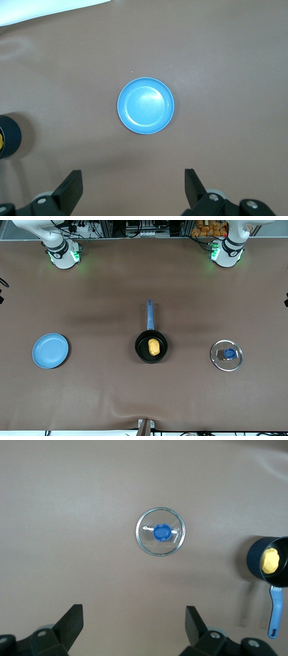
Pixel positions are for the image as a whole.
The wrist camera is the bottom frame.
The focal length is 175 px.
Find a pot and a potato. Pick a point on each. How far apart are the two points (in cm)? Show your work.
Pot: at (254, 563), depth ≈ 59.2 cm
Potato: at (271, 562), depth ≈ 59.5 cm
Difference across the image ≈ 6.0 cm
Depth difference = 59.5 - 59.2 = 0.3 cm
Total distance = √(difference across the image² + depth difference²) = √(6.0² + 0.3²) = 6.0 cm
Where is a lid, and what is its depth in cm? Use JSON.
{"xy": [160, 532], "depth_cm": 57.8}
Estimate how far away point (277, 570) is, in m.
0.62
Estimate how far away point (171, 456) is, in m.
0.60
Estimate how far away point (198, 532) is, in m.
0.63
